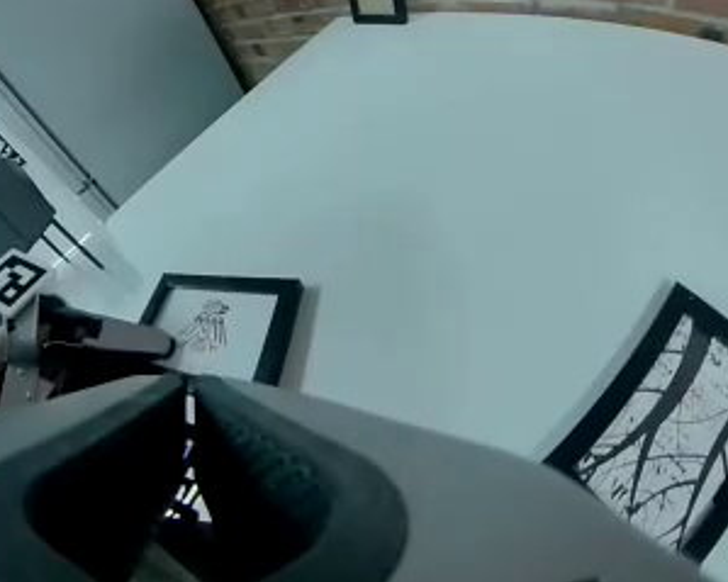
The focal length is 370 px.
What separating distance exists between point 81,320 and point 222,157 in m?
0.31

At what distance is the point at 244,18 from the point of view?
731 mm

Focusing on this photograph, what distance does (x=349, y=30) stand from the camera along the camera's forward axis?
58.3 cm

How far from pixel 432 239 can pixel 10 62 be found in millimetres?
807

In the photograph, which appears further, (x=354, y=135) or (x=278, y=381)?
(x=354, y=135)

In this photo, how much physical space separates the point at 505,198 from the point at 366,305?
0.15 metres

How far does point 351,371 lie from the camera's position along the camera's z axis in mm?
284

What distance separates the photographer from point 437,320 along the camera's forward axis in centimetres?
29.2

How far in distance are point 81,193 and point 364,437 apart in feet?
2.89

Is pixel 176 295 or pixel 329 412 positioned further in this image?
pixel 176 295

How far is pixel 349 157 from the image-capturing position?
0.40 meters

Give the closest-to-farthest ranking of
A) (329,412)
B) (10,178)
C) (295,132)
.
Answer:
(329,412) < (295,132) < (10,178)

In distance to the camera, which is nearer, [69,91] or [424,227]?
[424,227]

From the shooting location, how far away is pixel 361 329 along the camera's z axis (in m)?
0.30

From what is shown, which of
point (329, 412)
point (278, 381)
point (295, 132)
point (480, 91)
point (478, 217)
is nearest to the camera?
point (329, 412)

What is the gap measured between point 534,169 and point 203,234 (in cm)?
34.3

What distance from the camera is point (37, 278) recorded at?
231 mm

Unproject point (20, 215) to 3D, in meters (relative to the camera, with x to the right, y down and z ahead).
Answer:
(-1.260, -0.233, 0.957)

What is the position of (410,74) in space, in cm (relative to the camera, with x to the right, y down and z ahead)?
(7.9, -27.6, 46.1)

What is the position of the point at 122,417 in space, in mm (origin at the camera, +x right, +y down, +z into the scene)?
(-51, 32, 72)

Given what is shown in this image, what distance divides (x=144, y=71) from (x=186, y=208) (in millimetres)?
523

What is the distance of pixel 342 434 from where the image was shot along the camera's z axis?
0.277 feet

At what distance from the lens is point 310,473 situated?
7.4cm
